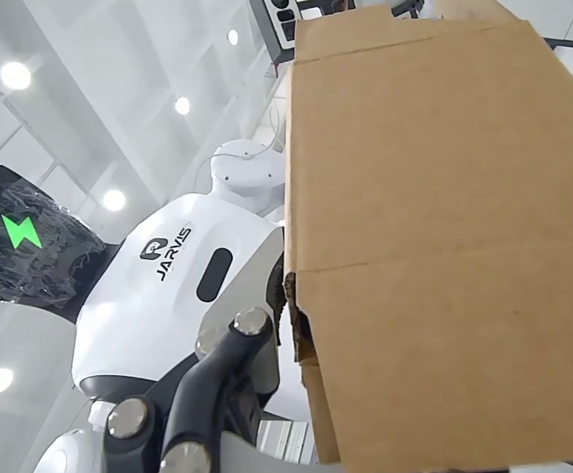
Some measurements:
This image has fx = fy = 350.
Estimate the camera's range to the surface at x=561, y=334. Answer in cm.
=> 5.8
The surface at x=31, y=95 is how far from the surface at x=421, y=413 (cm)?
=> 512.0
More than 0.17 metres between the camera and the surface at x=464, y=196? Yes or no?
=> no
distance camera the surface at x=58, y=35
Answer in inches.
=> 159.3
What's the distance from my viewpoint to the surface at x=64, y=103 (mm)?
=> 4245
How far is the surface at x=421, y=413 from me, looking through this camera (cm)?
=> 5.7
